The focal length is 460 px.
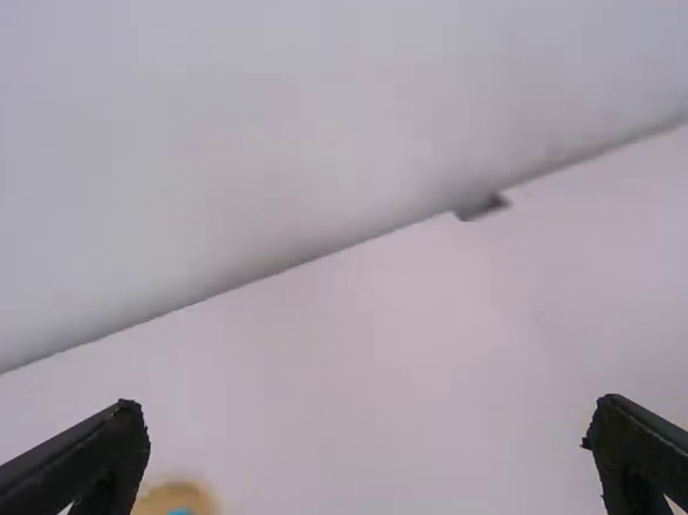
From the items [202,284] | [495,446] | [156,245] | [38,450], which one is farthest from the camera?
[202,284]

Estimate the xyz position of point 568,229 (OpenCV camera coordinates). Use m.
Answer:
(0.245, -0.031, 0.489)

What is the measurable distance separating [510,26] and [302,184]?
0.266 meters

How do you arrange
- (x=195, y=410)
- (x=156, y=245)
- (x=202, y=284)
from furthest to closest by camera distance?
(x=202, y=284), (x=156, y=245), (x=195, y=410)

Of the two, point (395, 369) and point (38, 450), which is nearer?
point (38, 450)

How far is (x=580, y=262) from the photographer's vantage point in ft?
1.489

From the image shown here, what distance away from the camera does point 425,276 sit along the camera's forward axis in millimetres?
476

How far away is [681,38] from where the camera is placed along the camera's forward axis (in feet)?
1.755

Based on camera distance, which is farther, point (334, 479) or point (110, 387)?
point (110, 387)

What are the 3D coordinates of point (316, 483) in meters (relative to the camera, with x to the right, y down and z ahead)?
(-0.020, 0.170, 0.345)

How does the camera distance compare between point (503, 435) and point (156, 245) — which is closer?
point (503, 435)

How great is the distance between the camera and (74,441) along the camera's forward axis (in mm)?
76

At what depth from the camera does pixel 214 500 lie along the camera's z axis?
34.9cm

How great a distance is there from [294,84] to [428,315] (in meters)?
0.250

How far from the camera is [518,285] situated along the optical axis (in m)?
0.446

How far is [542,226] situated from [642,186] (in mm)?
139

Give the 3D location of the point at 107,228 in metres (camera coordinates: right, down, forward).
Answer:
(-0.225, -0.028, 0.449)

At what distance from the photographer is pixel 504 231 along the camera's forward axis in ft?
1.653

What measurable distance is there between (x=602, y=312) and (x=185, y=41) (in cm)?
42.7

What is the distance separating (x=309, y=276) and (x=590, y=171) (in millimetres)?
370

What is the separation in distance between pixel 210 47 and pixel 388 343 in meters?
0.297

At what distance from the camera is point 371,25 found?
412 millimetres

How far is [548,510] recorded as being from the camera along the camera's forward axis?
303 millimetres
